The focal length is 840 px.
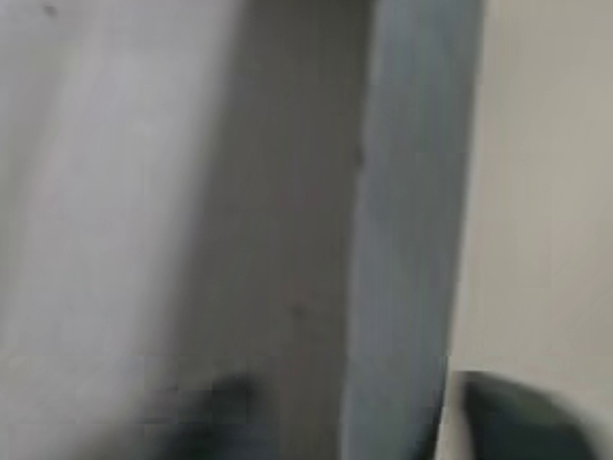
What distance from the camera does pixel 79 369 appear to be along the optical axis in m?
0.112

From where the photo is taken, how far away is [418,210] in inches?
4.07

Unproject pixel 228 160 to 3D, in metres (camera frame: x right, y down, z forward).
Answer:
(-0.012, -0.011, 0.131)

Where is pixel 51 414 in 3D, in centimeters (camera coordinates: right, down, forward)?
(-3.4, 2.5, 10.9)

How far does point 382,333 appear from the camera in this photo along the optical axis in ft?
0.301

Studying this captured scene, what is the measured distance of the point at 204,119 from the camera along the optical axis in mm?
135

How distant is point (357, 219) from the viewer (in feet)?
0.314

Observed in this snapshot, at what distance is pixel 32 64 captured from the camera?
5.53 inches

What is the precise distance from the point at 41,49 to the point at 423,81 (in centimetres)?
6.8

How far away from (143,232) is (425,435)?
2.18 inches

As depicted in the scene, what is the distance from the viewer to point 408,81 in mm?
108

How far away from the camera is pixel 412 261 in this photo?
0.100 m

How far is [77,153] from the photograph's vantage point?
0.434 ft

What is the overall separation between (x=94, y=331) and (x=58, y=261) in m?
0.013

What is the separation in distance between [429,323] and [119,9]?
84 millimetres

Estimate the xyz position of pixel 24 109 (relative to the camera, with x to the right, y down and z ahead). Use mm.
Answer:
(-45, -19, 135)
